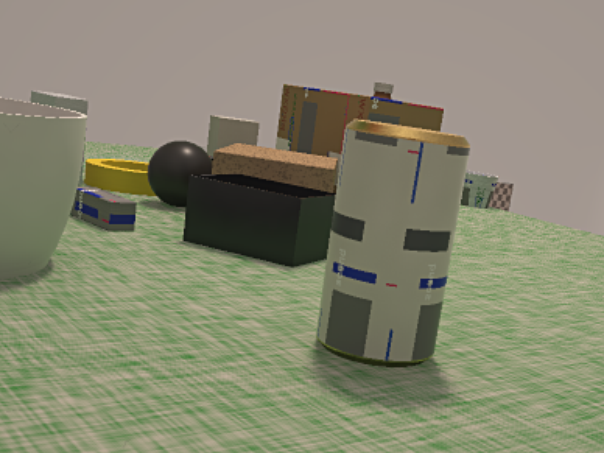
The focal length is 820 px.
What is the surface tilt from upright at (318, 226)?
0°
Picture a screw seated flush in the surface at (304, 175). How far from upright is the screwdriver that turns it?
90°
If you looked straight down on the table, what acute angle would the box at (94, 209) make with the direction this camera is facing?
42°
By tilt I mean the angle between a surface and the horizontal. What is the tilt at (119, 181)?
90°
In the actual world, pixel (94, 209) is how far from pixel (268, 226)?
154 mm
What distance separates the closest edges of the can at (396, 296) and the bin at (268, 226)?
163 mm
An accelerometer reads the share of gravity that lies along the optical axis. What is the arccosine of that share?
81°
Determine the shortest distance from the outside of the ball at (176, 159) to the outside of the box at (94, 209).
93 mm
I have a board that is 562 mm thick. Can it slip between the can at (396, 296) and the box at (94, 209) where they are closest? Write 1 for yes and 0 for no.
0
